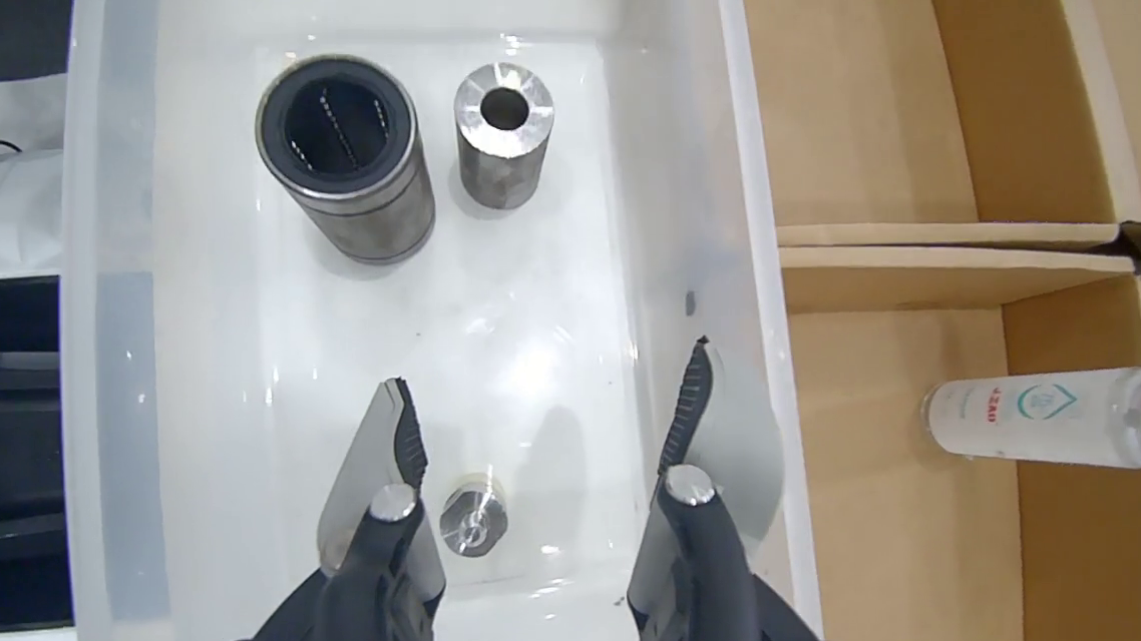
would the small metal nut at (475, 528) be more than 20mm across Yes.
Tell me which of the plain metal sleeve at (500, 135) and the small metal nut at (475, 528) sits nearer to the lens. The plain metal sleeve.
how far between the black-lined bearing at (346, 155) and the small metal nut at (475, 528) 164mm.
